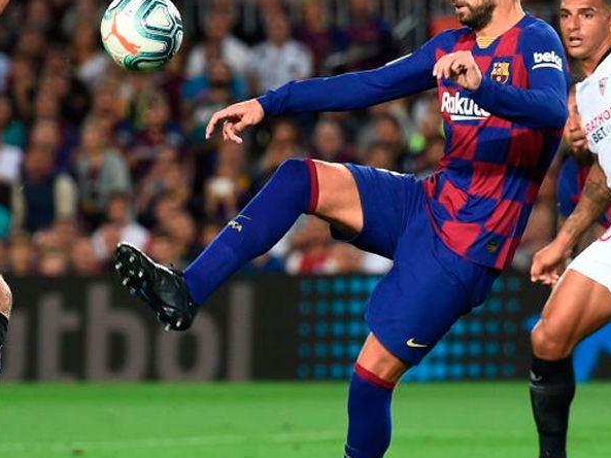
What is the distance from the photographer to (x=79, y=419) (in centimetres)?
2656

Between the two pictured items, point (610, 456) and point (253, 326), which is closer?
point (610, 456)

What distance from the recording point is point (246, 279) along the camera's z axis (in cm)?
3172

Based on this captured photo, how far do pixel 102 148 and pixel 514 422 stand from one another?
9.46 meters

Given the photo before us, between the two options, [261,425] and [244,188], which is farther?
[244,188]

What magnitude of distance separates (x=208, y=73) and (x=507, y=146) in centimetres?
2084

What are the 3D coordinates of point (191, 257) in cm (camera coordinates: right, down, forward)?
(-99, 25, 3233)

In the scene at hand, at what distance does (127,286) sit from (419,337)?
152cm

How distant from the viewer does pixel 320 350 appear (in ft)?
105

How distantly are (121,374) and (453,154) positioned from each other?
17.5 metres

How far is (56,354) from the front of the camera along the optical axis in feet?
105

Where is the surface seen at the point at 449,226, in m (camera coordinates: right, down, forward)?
(0.56, -0.01, 14.61)

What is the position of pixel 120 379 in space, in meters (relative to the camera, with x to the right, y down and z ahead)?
(-1.59, 1.29, 32.14)

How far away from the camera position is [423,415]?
26930 mm

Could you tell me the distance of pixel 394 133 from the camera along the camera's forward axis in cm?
3351

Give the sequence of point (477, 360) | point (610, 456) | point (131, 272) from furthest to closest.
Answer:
point (477, 360) > point (610, 456) > point (131, 272)

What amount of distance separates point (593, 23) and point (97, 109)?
1906 centimetres

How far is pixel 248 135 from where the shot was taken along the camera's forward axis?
3477cm

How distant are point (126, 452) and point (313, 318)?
9.83 m

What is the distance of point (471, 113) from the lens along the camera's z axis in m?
14.6

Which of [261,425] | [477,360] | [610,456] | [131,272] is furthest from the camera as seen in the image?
[477,360]

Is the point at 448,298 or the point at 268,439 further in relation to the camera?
the point at 268,439

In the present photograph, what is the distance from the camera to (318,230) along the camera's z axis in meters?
33.1
